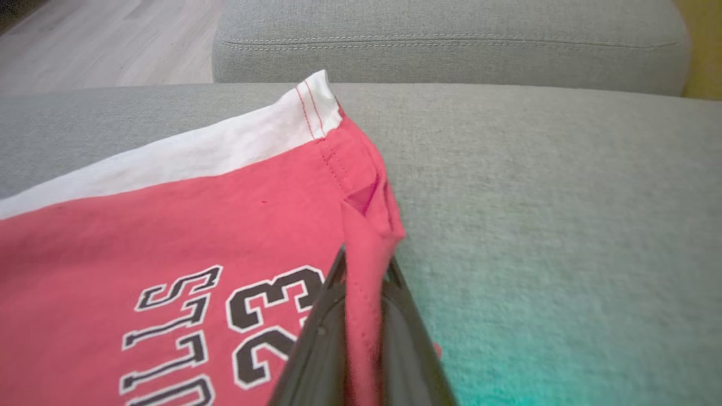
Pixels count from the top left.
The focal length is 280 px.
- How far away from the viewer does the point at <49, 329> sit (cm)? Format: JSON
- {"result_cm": 9.2}
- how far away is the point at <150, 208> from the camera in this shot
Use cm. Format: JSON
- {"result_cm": 12.2}
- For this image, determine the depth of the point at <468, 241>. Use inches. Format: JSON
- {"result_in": 4.2}
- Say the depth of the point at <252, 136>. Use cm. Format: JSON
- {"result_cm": 14.7}
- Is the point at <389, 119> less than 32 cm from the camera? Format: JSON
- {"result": true}
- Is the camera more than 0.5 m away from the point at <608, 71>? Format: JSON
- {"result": false}
